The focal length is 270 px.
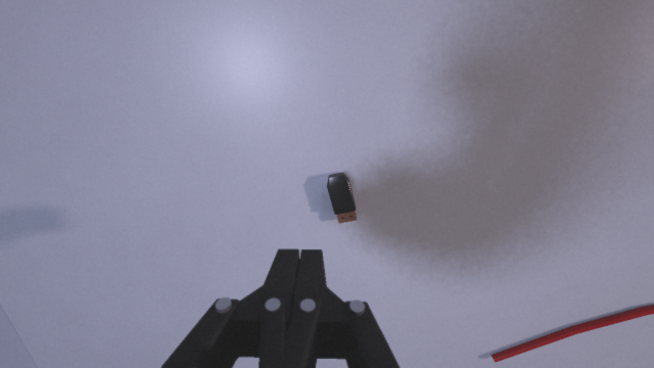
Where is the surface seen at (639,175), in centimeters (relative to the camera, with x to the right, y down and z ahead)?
(21.4, -0.6, 18.2)

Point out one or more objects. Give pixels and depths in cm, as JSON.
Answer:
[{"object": "plug", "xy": [341, 197], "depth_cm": 19.0}]

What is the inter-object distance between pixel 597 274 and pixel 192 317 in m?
0.35

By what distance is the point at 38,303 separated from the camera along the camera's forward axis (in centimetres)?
25.9

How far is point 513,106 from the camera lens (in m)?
0.17

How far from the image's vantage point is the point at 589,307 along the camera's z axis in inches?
9.01

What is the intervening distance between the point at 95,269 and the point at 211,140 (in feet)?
0.57

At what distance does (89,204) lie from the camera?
8.38 inches

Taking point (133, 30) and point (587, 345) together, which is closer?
point (133, 30)

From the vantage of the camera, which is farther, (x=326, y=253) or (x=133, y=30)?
(x=326, y=253)

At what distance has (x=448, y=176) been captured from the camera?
18.9cm

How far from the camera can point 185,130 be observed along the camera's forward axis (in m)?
0.18

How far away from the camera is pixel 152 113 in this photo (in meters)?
0.18

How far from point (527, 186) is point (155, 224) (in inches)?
11.25

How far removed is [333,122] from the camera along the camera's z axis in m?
0.18

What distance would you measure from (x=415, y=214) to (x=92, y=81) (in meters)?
0.24

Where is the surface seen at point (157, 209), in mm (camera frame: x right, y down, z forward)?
(-134, 20, 211)

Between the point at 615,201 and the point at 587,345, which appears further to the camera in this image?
the point at 587,345
